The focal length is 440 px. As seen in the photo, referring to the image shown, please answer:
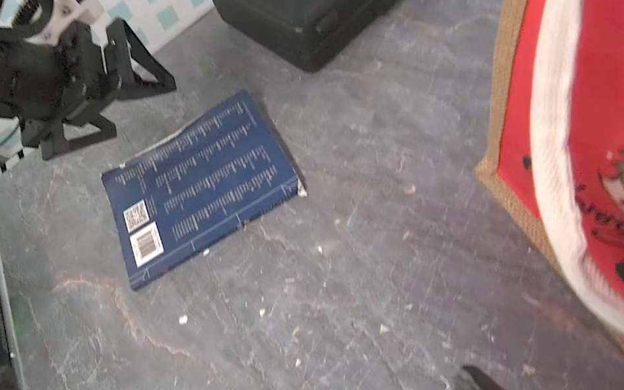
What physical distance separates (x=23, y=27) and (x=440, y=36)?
1.293 feet

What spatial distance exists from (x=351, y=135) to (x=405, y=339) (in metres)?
0.183

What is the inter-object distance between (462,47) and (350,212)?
7.99 inches

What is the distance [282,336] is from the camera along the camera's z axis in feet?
1.173

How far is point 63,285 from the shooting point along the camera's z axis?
424 mm

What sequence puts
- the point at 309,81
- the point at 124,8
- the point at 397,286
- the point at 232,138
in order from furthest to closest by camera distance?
1. the point at 124,8
2. the point at 309,81
3. the point at 232,138
4. the point at 397,286

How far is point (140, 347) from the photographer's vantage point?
376mm

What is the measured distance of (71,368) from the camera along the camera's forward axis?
0.378 m

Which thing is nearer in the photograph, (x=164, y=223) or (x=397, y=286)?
(x=397, y=286)

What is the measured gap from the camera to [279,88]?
0.495m

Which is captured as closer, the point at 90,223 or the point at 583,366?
the point at 583,366

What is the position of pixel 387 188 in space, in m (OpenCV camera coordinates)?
(0.062, -0.008, 0.405)

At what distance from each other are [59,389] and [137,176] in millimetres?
199

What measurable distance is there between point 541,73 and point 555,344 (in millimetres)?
184

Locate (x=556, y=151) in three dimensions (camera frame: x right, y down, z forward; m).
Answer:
(0.113, -0.021, 0.232)

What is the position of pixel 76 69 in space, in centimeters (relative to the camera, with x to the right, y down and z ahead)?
(-18.4, -9.1, 31.0)

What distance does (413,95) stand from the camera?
448 mm

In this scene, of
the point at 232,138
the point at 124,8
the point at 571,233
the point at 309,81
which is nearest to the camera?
the point at 571,233

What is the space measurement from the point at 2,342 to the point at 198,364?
213 mm

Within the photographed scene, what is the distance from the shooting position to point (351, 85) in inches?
18.64

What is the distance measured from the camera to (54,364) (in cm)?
38.3

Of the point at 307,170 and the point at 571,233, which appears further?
the point at 307,170

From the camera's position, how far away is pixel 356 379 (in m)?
0.334
